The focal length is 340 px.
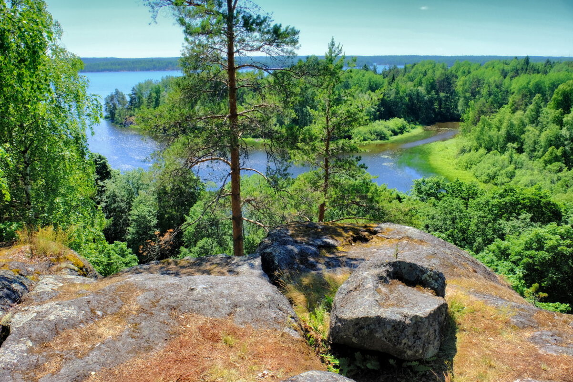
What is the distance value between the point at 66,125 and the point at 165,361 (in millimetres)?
9777

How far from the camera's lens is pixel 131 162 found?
50.2 metres

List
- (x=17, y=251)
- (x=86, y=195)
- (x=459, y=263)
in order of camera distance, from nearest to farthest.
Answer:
(x=17, y=251)
(x=459, y=263)
(x=86, y=195)

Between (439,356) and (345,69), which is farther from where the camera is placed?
(345,69)

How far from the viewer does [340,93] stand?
14.6 m

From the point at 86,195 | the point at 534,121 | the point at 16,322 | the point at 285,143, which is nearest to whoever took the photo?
the point at 16,322

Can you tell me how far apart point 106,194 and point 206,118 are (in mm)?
24419

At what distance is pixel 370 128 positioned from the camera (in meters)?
16.1

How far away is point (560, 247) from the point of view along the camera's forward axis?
1462cm

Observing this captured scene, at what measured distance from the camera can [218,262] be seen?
28.4ft

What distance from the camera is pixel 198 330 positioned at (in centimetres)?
512

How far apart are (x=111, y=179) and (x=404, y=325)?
108ft

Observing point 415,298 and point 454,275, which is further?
point 454,275

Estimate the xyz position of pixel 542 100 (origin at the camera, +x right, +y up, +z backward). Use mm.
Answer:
(55065, 19465, -73188)

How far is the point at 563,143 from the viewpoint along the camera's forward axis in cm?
4800

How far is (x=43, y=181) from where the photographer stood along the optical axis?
37.0 ft

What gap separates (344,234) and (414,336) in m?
5.91

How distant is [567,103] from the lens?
57594 millimetres

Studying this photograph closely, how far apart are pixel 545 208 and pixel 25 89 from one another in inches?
1030

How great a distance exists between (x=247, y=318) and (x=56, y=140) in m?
9.33

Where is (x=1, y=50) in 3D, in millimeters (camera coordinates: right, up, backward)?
(-5329, 2622, -6371)

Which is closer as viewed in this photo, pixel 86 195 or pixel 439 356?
pixel 439 356

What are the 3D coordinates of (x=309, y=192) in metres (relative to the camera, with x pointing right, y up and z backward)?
(0.90, -0.06, -13.28)
